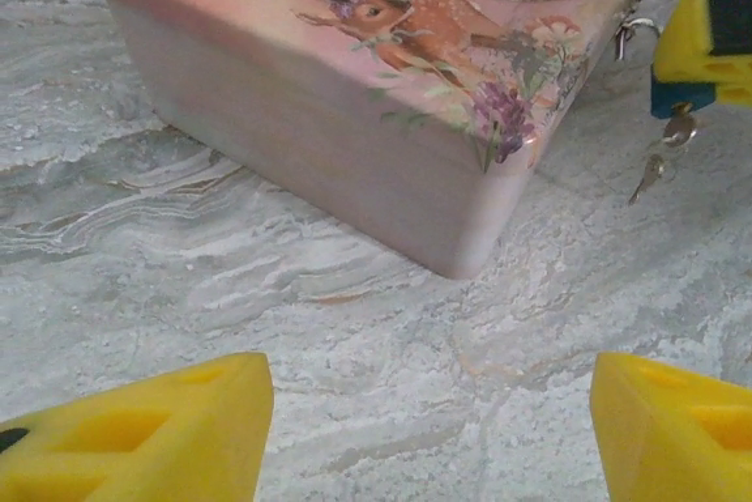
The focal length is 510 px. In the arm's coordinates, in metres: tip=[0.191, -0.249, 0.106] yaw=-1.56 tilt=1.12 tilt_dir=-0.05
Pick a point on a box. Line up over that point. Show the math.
Box: at (384, 41)
Going straight down, the gripper lands at: (400, 472)
Offset right in the picture ~ -0.013 m
Offset up in the picture ~ 0.103 m
Picture right, in the arm's axes = (cos(yaw), sin(yaw)) = (cos(-1.56), sin(-1.56)) = (0.011, -1.000)
Picture up, in the arm's axes = (-sin(yaw), cos(yaw)) = (1.000, 0.011)
Move = offset right * picture right + offset up * picture up = -0.013 * (0.011, -1.000) + 0.103 * (1.000, 0.011) = (0.103, 0.014) m
New position = tip + move = (0.191, -0.249) + (0.103, 0.014) = (0.294, -0.235) m
Length of the move = sqrt(0.103**2 + 0.014**2) = 0.104 m
Lined up before the move (within 0.02 m)? 0.104 >= 0.02, so no
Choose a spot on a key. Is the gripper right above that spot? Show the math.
Key: at (654, 169)
Going straight down, the gripper lands at: (400, 472)
Offset right in the picture ~ 0.121 m
Offset up in the picture ~ 0.134 m
Picture right, in the arm's axes = (cos(yaw), sin(yaw)) = (cos(-1.56), sin(-1.56)) = (0.011, -1.000)
Picture up, in the arm's axes = (-sin(yaw), cos(yaw)) = (1.000, 0.011)
Move = offset right * picture right + offset up * picture up = 0.121 * (0.011, -1.000) + 0.134 * (1.000, 0.011) = (0.135, -0.120) m
New position = tip + move = (0.191, -0.249) + (0.135, -0.120) = (0.326, -0.369) m
Length of the move = sqrt(0.135**2 + (-0.120)**2) = 0.181 m
Lined up (within 0.02 m)? 0.181 >= 0.02, so no
